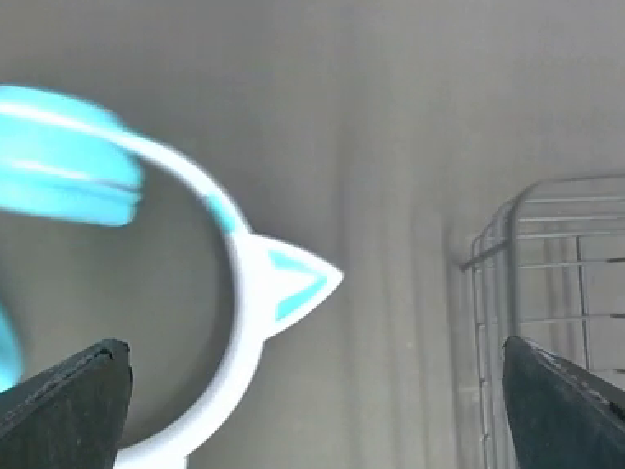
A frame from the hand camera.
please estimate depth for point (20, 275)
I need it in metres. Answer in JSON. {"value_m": 0.338}
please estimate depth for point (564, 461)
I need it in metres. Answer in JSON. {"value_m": 0.107}
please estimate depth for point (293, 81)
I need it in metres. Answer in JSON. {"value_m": 0.363}
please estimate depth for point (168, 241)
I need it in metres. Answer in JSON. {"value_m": 0.348}
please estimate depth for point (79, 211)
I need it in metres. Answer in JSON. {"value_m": 0.288}
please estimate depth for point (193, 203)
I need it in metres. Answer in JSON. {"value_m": 0.351}
